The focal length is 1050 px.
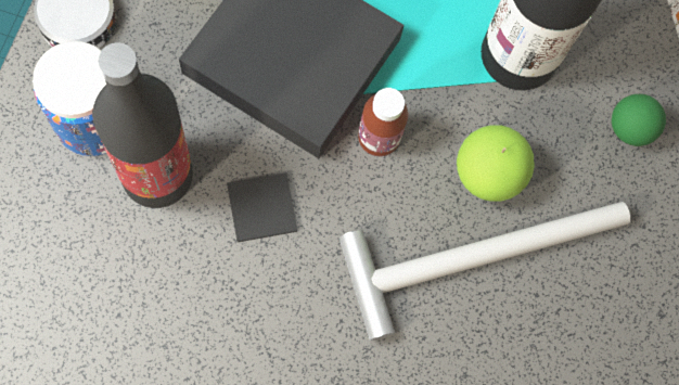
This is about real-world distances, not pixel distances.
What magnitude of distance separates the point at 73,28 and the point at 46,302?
0.956 ft

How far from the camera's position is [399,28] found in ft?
3.722

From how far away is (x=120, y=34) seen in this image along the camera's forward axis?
45.70 inches

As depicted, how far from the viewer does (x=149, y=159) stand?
956 mm

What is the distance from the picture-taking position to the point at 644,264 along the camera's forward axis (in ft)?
3.681

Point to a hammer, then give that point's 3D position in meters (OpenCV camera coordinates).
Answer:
[459, 259], at (0.123, 0.069, 1.085)

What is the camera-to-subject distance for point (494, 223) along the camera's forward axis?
1124 mm

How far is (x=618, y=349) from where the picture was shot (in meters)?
1.094

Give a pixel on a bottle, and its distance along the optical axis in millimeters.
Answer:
(141, 130), 911 millimeters

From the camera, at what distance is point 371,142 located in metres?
1.104

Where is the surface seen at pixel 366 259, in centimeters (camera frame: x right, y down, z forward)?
(2.7, 6.9, 107.9)

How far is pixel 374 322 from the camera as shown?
106.1cm

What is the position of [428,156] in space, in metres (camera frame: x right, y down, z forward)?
(0.097, -0.039, 1.142)
